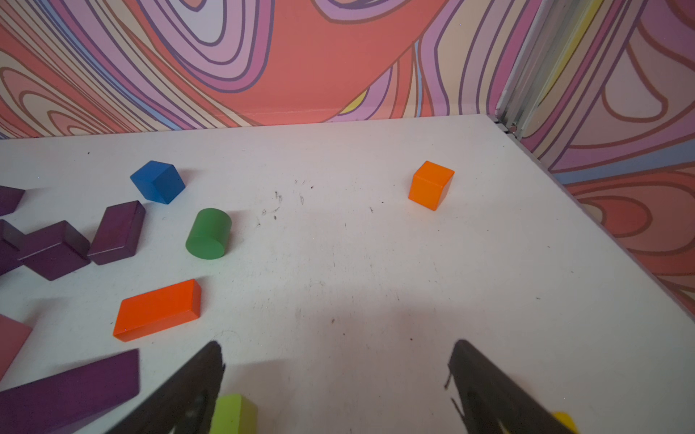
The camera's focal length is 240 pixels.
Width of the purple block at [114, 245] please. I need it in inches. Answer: 1.5 inches
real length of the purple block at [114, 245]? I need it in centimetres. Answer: 6.1 centimetres
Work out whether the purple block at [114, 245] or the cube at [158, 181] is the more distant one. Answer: the cube
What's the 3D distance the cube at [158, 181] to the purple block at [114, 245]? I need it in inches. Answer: 2.7 inches
